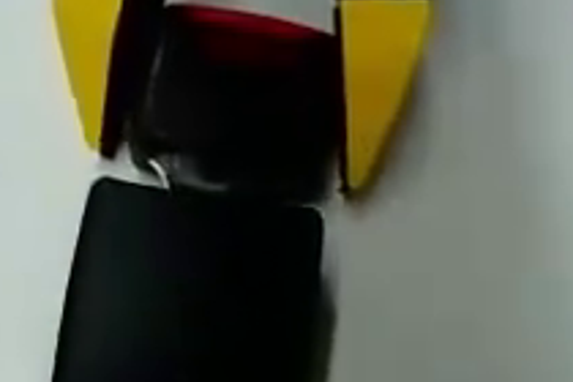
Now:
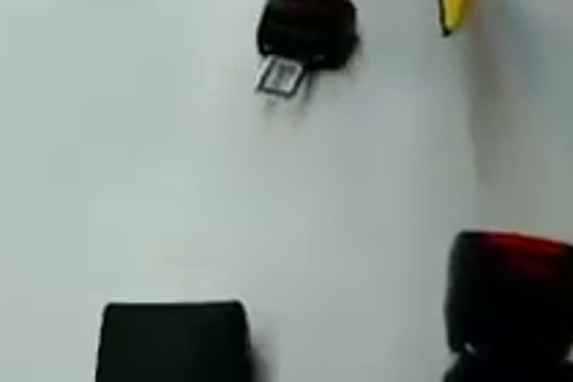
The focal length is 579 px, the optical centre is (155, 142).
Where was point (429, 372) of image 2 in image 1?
hidden
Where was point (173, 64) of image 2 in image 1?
out of view
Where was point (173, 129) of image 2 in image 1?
out of view
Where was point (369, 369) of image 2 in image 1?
[35, 203]
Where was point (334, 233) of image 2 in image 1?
[23, 24]
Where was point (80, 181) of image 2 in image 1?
out of view
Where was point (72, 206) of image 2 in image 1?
out of view
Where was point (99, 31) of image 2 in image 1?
out of view
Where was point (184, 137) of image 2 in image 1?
out of view
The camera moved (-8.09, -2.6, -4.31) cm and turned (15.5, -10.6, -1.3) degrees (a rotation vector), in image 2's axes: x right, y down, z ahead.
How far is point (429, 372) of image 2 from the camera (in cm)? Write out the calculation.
In image 1: hidden, so can't triangulate
Depth ~ 17.8 cm
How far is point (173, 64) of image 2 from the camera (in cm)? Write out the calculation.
In image 1: out of view, so can't triangulate
Depth ~ 32.5 cm
